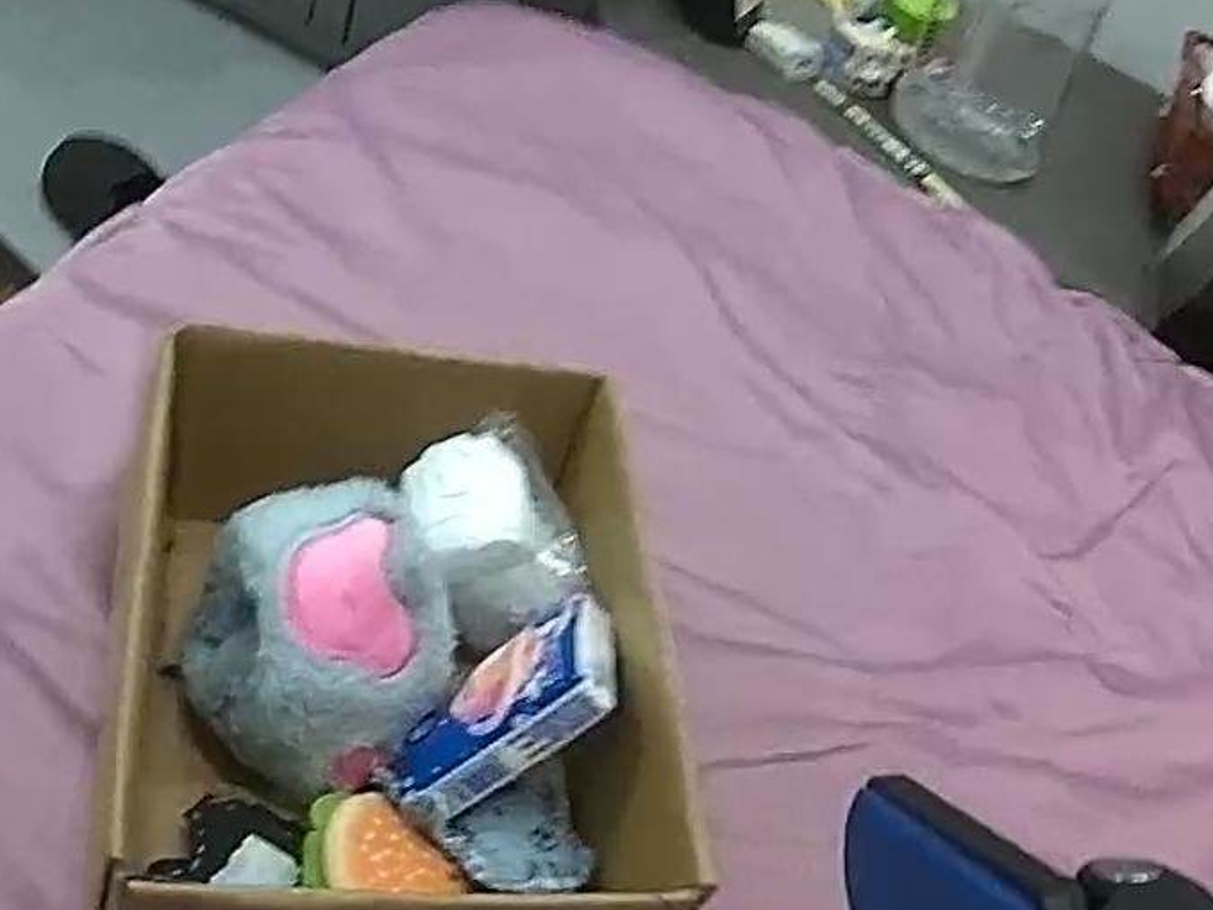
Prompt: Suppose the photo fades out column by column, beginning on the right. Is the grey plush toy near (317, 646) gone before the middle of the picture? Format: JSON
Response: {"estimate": "no"}

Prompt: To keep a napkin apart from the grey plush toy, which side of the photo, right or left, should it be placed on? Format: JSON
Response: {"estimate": "right"}

